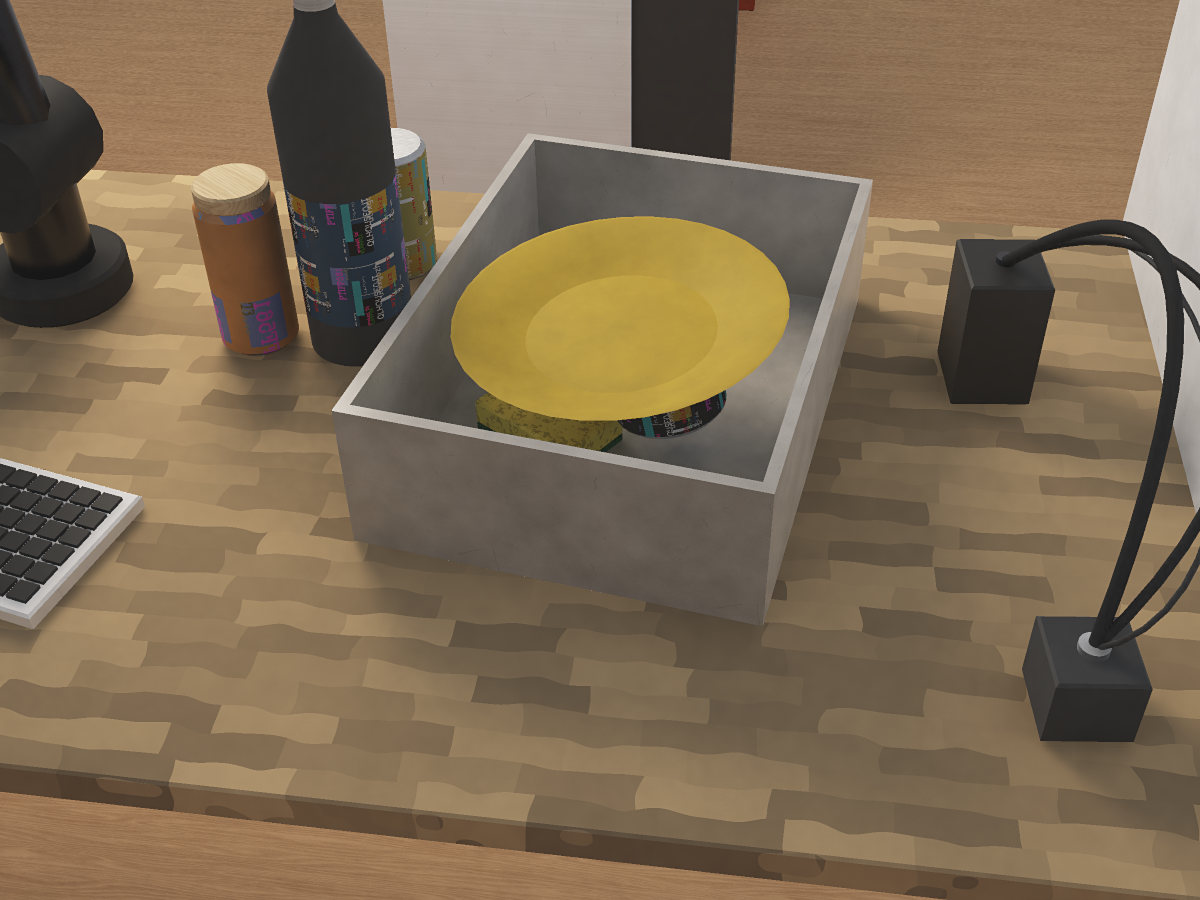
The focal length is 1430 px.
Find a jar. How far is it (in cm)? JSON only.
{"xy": [245, 258], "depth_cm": 113.5}
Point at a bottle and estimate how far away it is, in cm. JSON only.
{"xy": [339, 183], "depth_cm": 107.8}
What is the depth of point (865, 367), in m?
1.179
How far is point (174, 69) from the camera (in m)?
3.464
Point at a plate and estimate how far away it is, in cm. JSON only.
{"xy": [620, 318], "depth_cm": 107.4}
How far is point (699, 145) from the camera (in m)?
2.571
